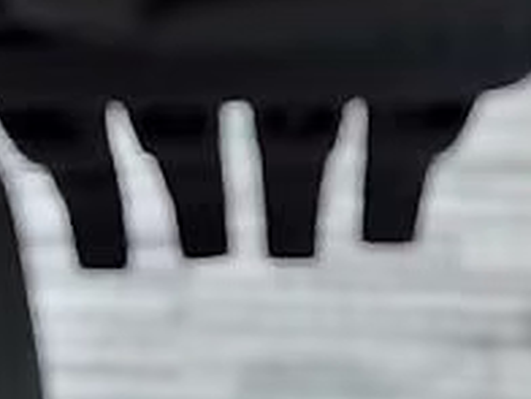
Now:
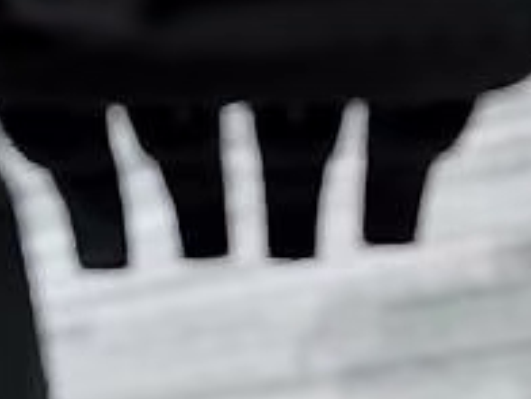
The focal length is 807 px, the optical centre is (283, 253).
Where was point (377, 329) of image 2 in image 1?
out of view
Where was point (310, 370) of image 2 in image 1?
out of view
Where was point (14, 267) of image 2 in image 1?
on the gripper
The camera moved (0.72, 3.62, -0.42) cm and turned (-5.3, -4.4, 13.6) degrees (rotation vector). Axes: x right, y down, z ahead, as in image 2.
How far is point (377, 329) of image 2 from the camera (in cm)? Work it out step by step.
Same point in image 1: out of view, so can't triangulate
Depth by eye ≈ 59.7 cm
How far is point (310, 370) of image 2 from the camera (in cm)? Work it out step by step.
Same point in image 1: out of view, so can't triangulate
Depth by eye ≈ 60.5 cm
